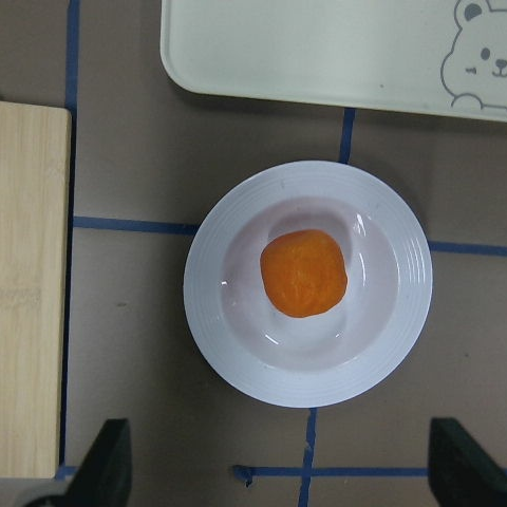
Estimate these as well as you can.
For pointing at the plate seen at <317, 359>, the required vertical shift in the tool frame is down.
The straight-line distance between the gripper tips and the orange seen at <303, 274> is 9 inches.
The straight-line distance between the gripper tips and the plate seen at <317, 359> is 12 inches.
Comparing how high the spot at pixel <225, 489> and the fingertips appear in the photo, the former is lower.
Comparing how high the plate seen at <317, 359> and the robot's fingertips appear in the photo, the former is higher.
